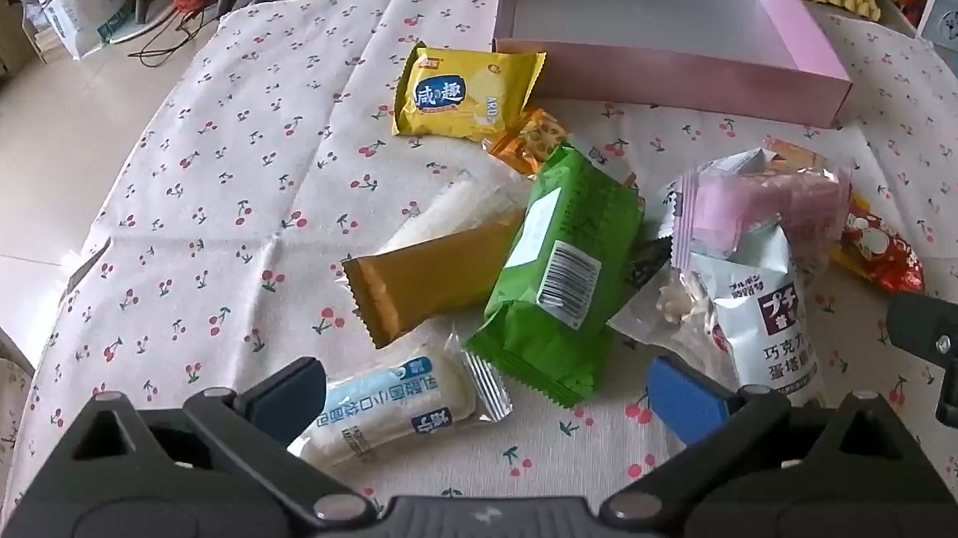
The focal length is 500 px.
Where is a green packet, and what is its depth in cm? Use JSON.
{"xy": [565, 272], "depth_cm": 19.3}
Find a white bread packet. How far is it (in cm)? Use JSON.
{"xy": [390, 410], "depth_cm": 19.6}
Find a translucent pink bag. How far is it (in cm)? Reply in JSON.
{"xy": [761, 205], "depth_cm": 17.5}
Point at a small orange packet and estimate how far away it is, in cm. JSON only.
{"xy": [535, 138], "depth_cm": 26.6}
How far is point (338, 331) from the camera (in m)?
0.241
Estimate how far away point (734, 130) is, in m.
0.300
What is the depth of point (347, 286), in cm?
25.5
